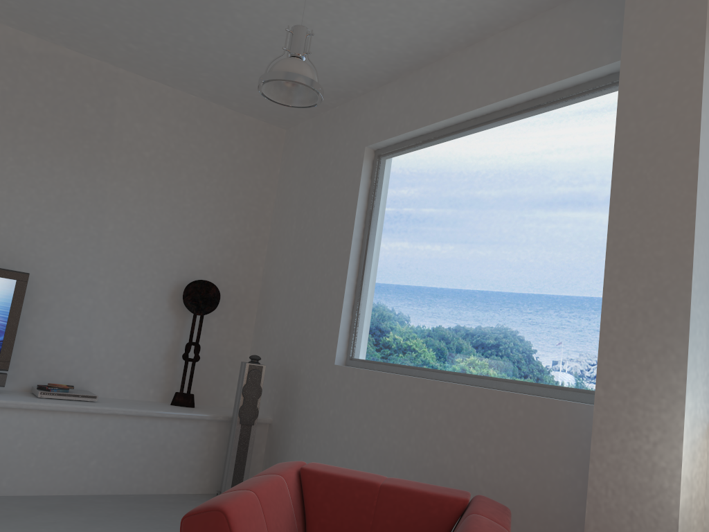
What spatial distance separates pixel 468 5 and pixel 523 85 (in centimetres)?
60

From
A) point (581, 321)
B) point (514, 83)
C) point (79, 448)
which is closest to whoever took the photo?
point (581, 321)

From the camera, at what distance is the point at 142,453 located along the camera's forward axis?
4819mm

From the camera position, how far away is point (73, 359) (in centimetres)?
511

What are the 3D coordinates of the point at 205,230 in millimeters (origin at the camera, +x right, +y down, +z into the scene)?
(-1416, -338, 5829)

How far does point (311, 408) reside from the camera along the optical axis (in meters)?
4.96

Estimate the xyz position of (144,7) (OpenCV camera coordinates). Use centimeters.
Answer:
(-149, -183, 435)

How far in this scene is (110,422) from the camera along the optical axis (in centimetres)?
469

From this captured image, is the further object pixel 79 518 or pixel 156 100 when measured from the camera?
pixel 156 100

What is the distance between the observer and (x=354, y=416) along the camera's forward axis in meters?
4.49

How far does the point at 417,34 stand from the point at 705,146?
2184 mm

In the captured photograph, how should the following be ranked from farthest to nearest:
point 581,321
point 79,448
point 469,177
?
point 79,448 > point 469,177 > point 581,321

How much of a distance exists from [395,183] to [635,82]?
2.21 metres

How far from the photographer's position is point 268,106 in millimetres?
5825

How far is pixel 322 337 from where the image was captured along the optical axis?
5.03 metres

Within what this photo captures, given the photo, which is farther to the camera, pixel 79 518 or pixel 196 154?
pixel 196 154

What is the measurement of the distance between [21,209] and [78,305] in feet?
2.92

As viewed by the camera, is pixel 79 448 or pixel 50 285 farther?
pixel 50 285

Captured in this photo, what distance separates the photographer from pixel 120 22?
4.62 metres

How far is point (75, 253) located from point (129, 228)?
1.63ft

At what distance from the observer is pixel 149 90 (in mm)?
5575

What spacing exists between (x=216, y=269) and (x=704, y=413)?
4.38 metres

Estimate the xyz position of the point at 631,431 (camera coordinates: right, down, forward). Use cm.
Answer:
(117, 70, 260)
